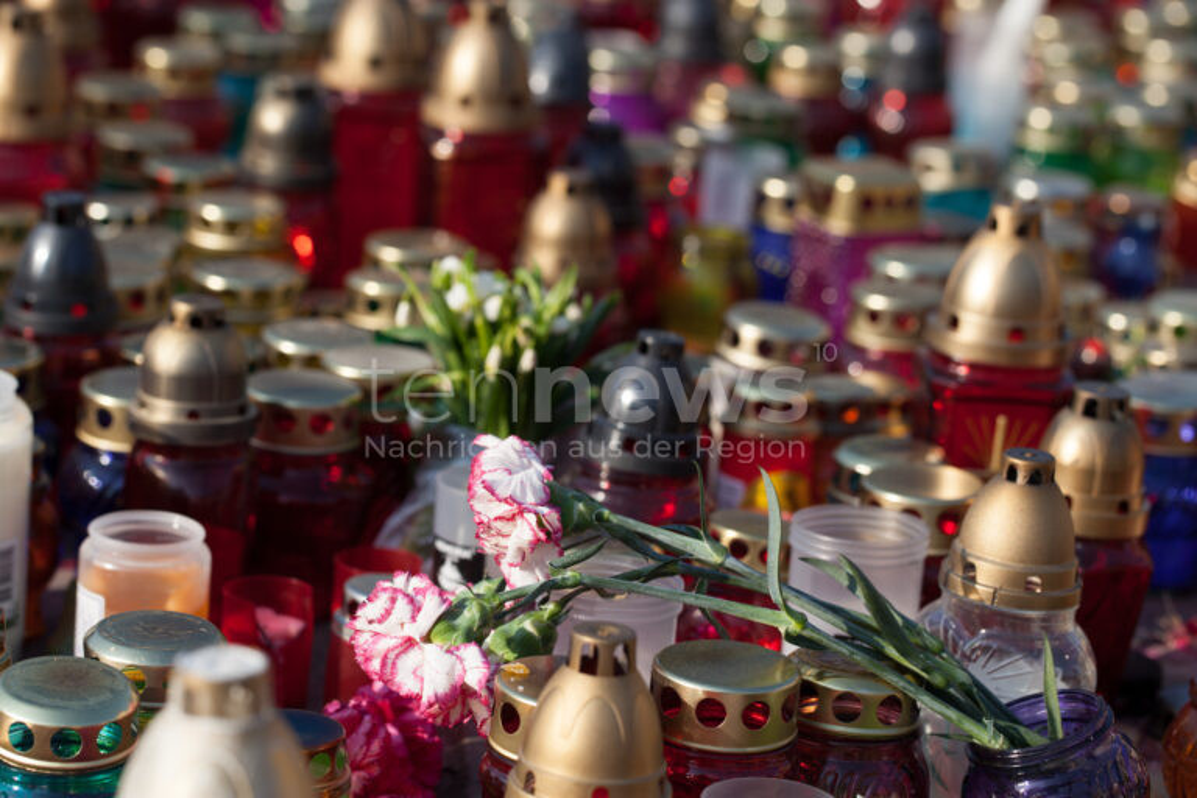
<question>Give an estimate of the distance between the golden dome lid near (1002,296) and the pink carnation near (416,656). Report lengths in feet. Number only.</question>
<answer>1.4</answer>
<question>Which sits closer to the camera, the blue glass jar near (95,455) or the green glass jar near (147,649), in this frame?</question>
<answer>green glass jar</answer>
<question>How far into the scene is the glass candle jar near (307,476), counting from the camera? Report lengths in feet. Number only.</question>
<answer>4.5</answer>
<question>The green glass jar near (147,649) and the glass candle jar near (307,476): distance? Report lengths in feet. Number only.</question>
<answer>0.8</answer>
